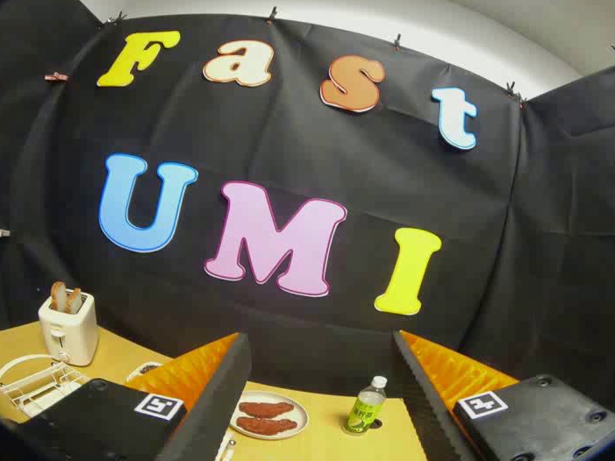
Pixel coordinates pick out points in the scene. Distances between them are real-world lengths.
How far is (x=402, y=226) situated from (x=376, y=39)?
0.800 metres

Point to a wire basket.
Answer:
[45,389]

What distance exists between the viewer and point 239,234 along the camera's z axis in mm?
757

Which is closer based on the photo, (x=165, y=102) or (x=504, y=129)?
(x=165, y=102)

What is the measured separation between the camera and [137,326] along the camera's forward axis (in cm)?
72.8

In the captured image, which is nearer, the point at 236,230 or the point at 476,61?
the point at 236,230

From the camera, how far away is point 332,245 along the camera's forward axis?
77.9 centimetres

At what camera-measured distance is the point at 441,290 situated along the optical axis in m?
0.807

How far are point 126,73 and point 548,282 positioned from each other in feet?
5.389

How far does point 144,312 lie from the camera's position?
73.1 centimetres

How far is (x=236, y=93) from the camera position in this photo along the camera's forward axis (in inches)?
30.17

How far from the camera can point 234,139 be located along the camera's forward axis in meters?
0.764

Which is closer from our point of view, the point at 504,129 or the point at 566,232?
the point at 566,232

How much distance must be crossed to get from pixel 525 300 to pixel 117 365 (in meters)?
1.212

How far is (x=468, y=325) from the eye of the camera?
2.695 ft

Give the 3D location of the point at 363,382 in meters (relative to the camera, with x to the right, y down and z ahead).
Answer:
(0.166, 0.551, 0.773)

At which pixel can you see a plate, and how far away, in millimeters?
[269,416], 509 millimeters

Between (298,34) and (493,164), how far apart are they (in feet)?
2.848

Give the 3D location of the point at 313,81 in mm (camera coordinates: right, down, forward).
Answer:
(12, -533, 789)
